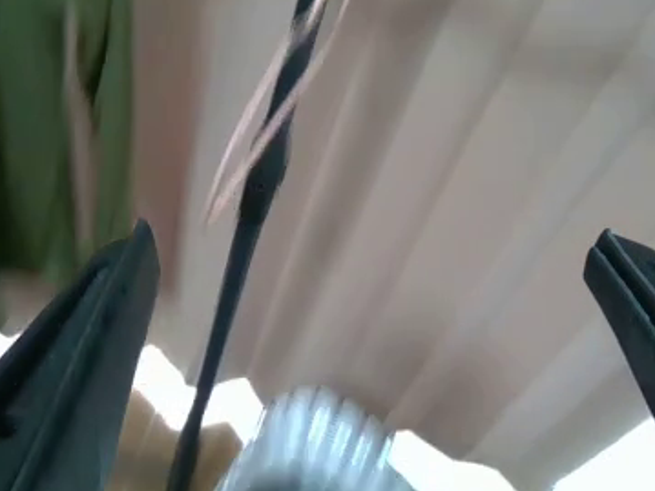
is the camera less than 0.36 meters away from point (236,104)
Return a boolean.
False
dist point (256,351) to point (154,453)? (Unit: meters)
Roughly 0.250 meters.
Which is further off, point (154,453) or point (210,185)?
Point (154,453).
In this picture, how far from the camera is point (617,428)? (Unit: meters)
Roughly 1.054 meters.
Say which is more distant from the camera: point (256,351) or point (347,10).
Point (256,351).
